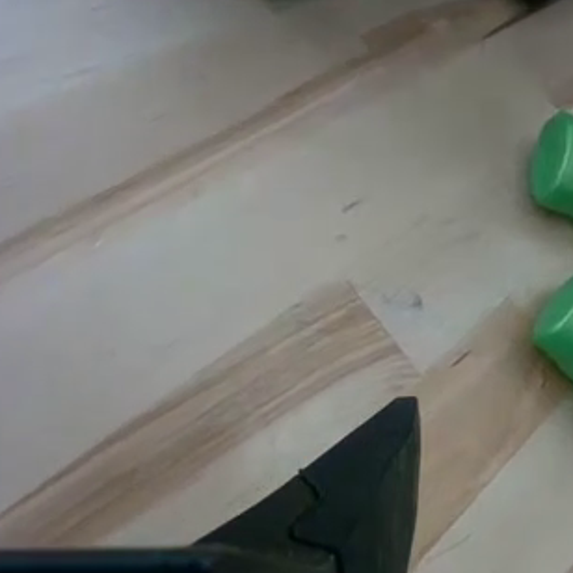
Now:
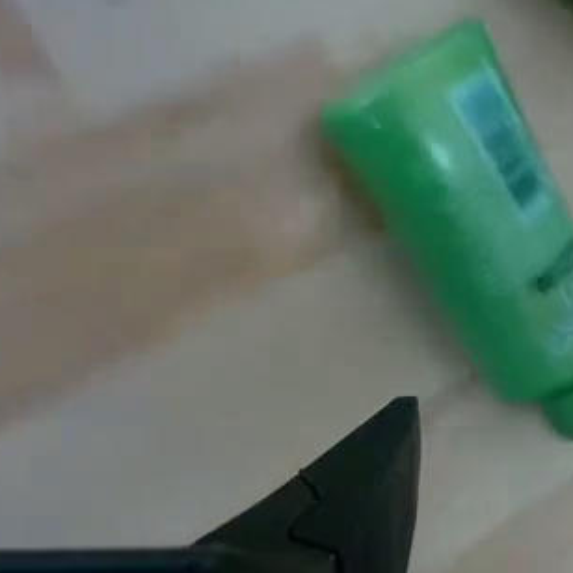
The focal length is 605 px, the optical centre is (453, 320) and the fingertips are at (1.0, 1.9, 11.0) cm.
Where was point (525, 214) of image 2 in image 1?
out of view
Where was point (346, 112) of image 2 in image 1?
[549, 332]
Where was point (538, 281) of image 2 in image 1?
out of view
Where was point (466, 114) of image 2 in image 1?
out of view
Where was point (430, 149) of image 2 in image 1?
out of view
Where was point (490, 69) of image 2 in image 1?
out of view
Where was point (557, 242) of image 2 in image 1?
out of view
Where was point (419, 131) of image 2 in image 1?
out of view
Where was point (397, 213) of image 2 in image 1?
out of view
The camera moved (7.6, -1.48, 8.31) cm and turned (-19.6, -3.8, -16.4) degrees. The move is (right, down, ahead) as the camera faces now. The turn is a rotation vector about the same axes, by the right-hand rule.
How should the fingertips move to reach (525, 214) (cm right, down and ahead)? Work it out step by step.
Match in image 1: out of view, so can't triangulate
Estimated depth ≈ 12.4 cm
Right of the camera = (x − centre x) × depth ÷ focal length = (525 − 453) × 12.4 ÷ 605 = 1.5 cm
Down from the camera = (y − centre y) × depth ÷ focal length = (214 − 320) × 12.4 ÷ 605 = -2.2 cm
Offset = (right, down, depth) − fingertips = (1.5, -2.2, 12.4) − (1.0, 1.9, 11.0) = (0.5, -4.1, 1.4) cm
Is that point where the fingertips would close? no
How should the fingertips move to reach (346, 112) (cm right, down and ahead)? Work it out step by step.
Match in image 1: (549, 332)
Lens distortion: small
With the camera's turn undone = (549, 332) rotated by (19.6, 3.8, 16.4) degrees = (619, 155)
Shift in x = 619 − 346 = 273 px
Pixels from centre = 619 − 453 = 166 px
Depth = (focal length × move right − pixels from centre × move ahead) ÷ shift = (605 × 7.6 − 166 × 8.31) ÷ 273 = (4598 − 1379.46) ÷ 273 = 3218.54 ÷ 273 = 11.8 cm
Right of the camera = (x − centre x) × depth ÷ focal length = (346 − 453) × 11.8 ÷ 605 = -2.1 cm
Down from the camera = (y − centre y) × depth ÷ focal length = (112 − 320) × 11.8 ÷ 605 = -4.1 cm
Offset = (right, down, depth) − fingertips = (-2.1, -4.1, 11.8) − (1.0, 1.9, 11.0) = (-3.1, -6.0, 0.8) cm
Is that point where the fingertips would close? no
